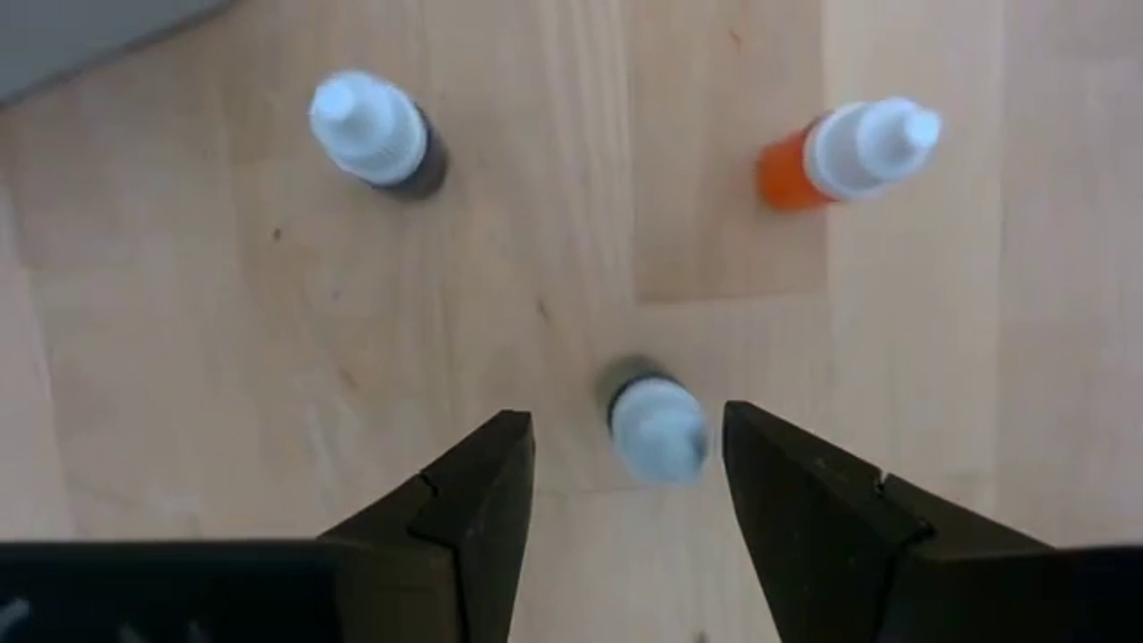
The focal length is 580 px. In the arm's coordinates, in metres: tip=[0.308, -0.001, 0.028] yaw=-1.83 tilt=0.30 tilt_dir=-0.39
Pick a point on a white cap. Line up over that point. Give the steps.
White cap: at (656, 411)
Where the gripper would land: (628, 422)
Gap right in the picture ~ 0.005 m
Gap up in the picture ~ 0.002 m
Picture right, in the arm's axes = (cos(yaw), sin(yaw)) = (cos(-1.83), sin(-1.83)) = (-0.256, -0.967)
Picture up, in the arm's axes = (-sin(yaw), cos(yaw)) = (0.967, -0.256)
Move = gap right * picture right + gap up * picture up = 0.005 * (-0.256, -0.967) + 0.002 * (0.967, -0.256) = (0.001, -0.005) m
New position = tip + move = (0.308, -0.001) + (0.001, -0.005) = (0.309, -0.006) m
Distance to move = sqrt(0.001**2 + (-0.005)**2) = 0.005 m
Lined up before the move (within 0.02 m)? 0.005 < 0.02, so yes
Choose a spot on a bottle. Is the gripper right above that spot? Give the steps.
Bottle: at (375, 133)
Where the gripper would land: (628, 422)
Gap right in the picture ~ -0.043 m
Gap up in the picture ~ 0.051 m
Picture right, in the arm's axes = (cos(yaw), sin(yaw)) = (cos(-1.83), sin(-1.83)) = (-0.256, -0.967)
Picture up, in the arm's axes = (-sin(yaw), cos(yaw)) = (0.967, -0.256)
Move = gap right * picture right + gap up * picture up = -0.043 * (-0.256, -0.967) + 0.051 * (0.967, -0.256) = (0.060, 0.029) m
New position = tip + move = (0.308, -0.001) + (0.060, 0.029) = (0.368, 0.028) m
Distance to move = sqrt(0.060**2 + 0.029**2) = 0.067 m
Lined up (within 0.02 m)? 0.067 >= 0.02, so no
